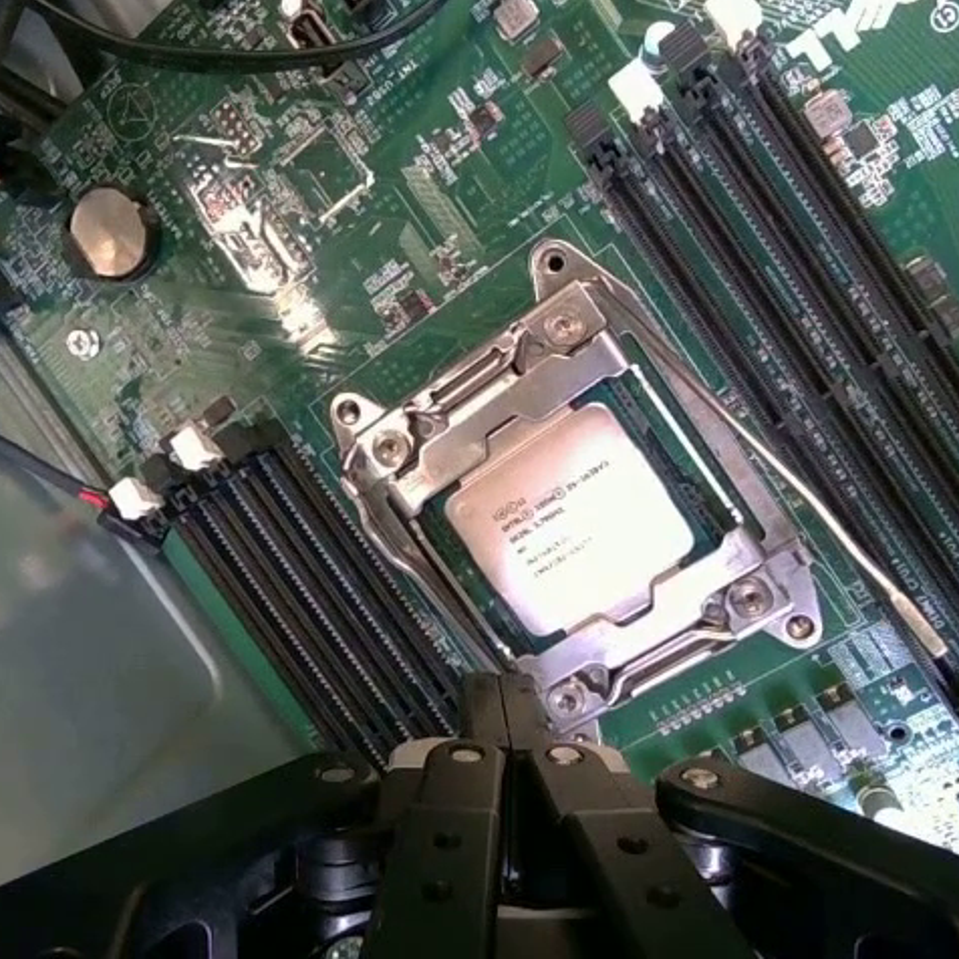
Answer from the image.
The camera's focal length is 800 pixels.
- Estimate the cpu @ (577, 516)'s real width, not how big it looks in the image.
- approx. 4.3 centimetres
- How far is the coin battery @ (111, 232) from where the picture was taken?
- approx. 18.3 centimetres
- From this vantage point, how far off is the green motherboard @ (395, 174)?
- approx. 17.2 centimetres
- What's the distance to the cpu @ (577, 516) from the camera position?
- approx. 17.0 centimetres
